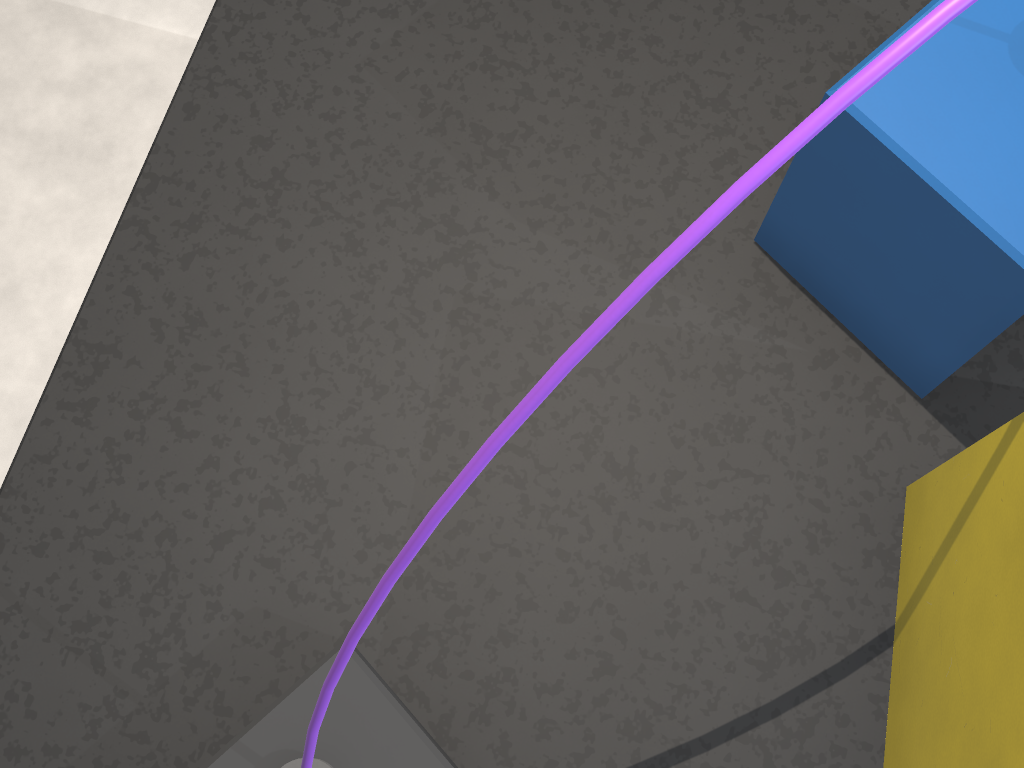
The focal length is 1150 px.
Input: Of point (829, 257) and point (915, 54), which one is farther from the camera?
Output: point (829, 257)
Input: Give me the range from the camera to point (861, 385).
Output: approximately 44.1 centimeters
Input: In three-dimensional space, how far apart are point (861, 385) and point (121, 320)?
Output: approximately 28.7 centimeters
Input: What's the depth of point (908, 321) in this frame?
Output: approximately 40.6 centimeters
